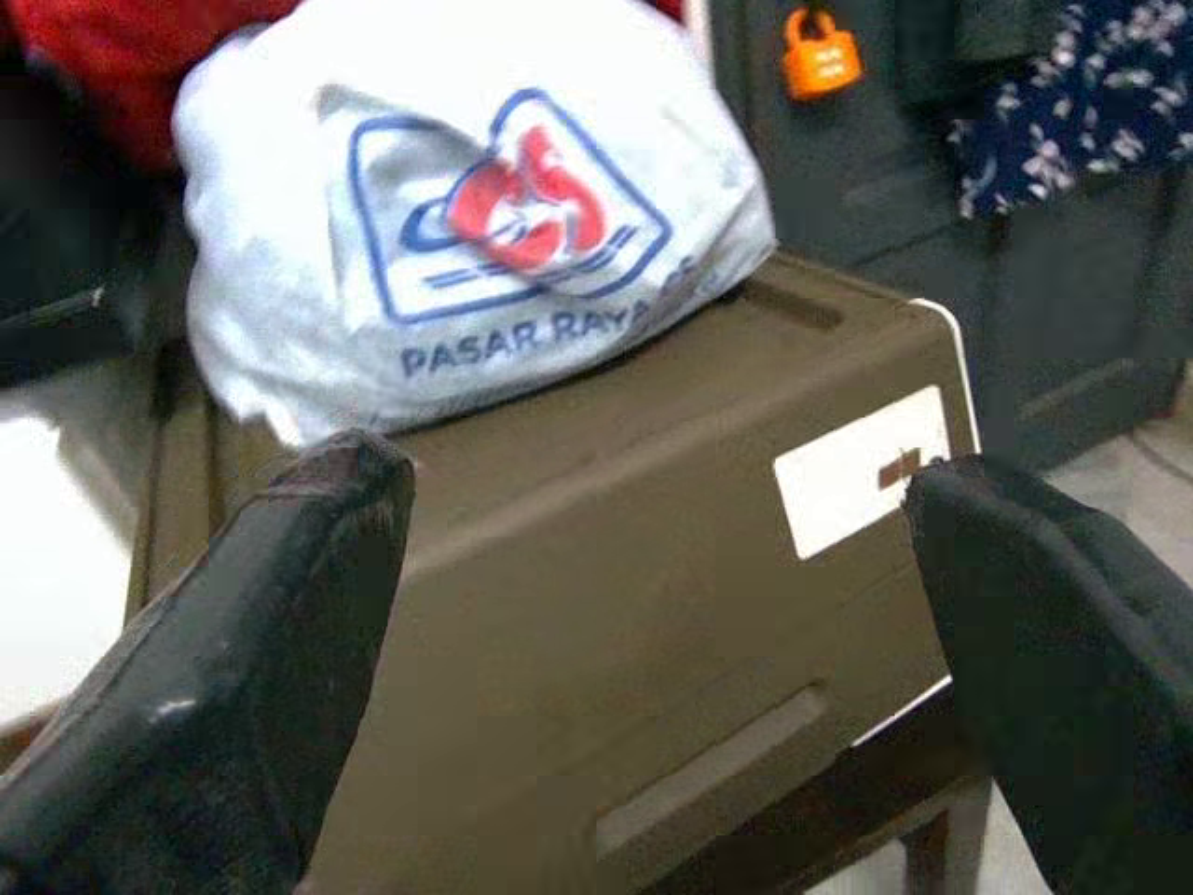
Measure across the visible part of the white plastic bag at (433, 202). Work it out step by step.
Actual size ≈ 30.9 cm
Edge pixels: (197, 238), (750, 154)
Size in pixels = sqrt((750 - 197)^2 + (238 - 154)^2) = 559 px
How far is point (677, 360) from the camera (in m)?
0.411
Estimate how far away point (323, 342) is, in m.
0.366
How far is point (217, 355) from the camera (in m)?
0.451
